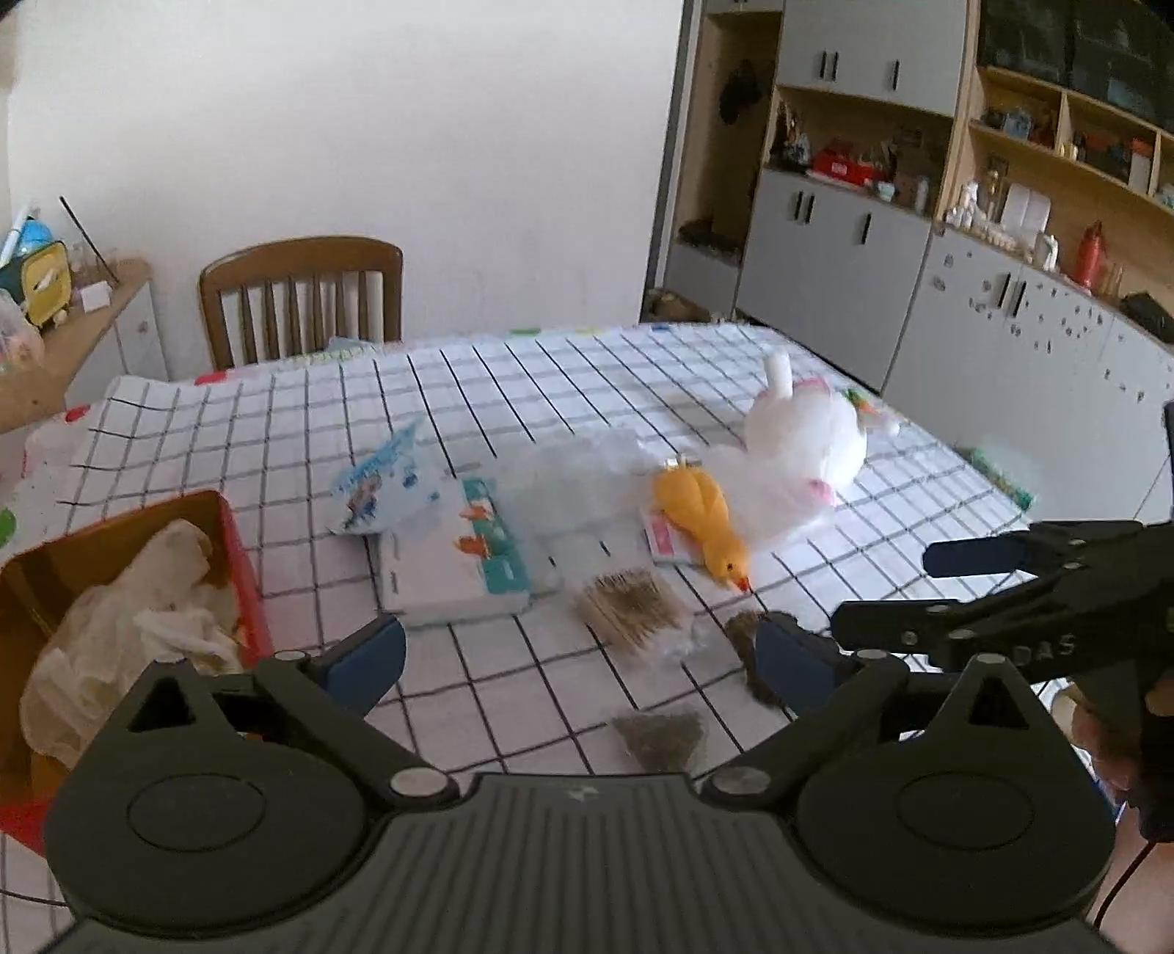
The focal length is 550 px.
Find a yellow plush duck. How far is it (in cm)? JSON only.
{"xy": [705, 525], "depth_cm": 36.4}
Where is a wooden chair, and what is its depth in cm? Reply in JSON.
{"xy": [301, 294], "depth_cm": 102.2}
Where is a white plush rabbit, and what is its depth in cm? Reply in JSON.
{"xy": [804, 441], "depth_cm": 40.5}
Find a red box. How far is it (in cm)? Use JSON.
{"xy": [235, 566], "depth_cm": 23.8}
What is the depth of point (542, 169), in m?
1.146
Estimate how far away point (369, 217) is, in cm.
103.1
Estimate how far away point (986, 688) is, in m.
0.069
